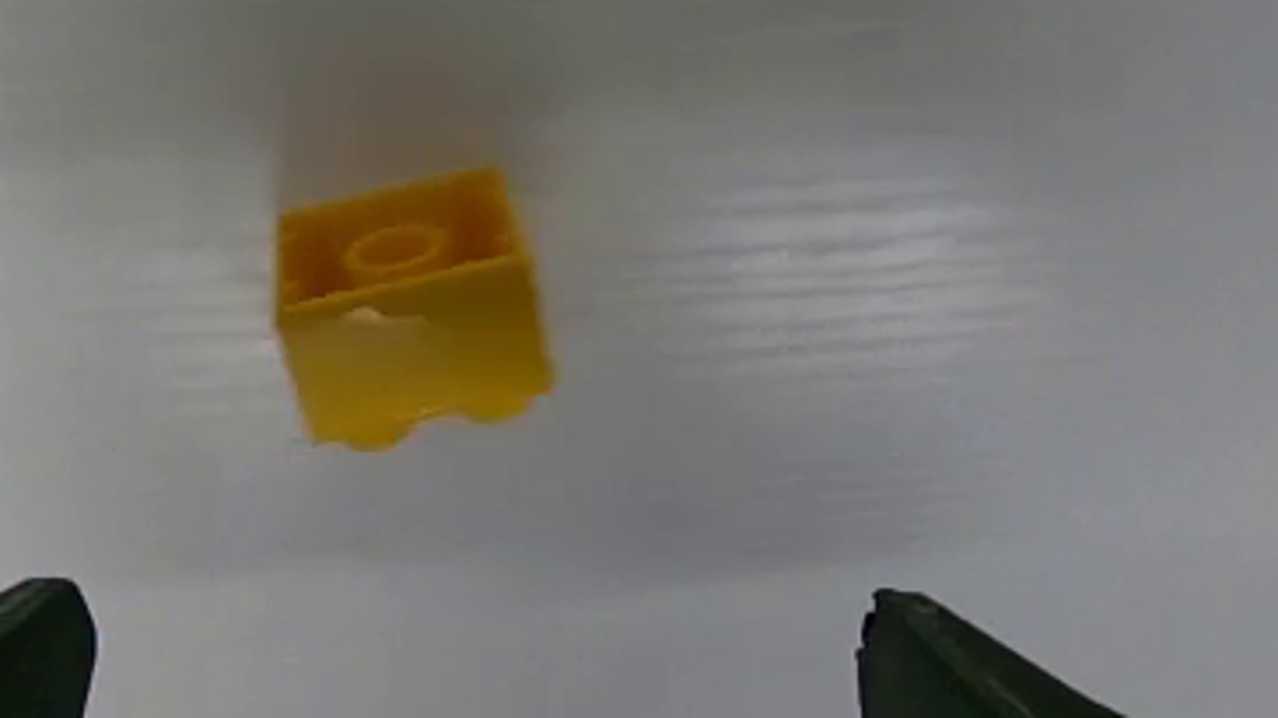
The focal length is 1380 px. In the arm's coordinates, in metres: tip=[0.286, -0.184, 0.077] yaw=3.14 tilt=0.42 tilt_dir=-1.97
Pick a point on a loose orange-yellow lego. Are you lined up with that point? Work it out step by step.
Loose orange-yellow lego: at (411, 306)
Going straight down, the gripper lands at: (398, 380)
Gap right in the image ≈ -0.001 m
Gap up in the image ≈ 0.024 m
Image right, in the arm's axes = (cos(yaw), sin(yaw)) = (cos(3.14), sin(3.14)) = (-1.000, 0.002)
Image up, in the arm's axes = (-sin(yaw), cos(yaw)) = (-0.002, -1.000)
Move = gap right · image right + gap up · image up = -0.001 · (-1.000, 0.002) + 0.024 · (-0.002, -1.000) = (0.001, -0.024) m
Target = tip + move = (0.286, -0.184) + (0.001, -0.024) = (0.287, -0.208) m
Distance to move = √(0.001² + (-0.024)²) = 0.024 m
Lined up (within 0.02 m)? 0.024 ≥ 0.02, so no
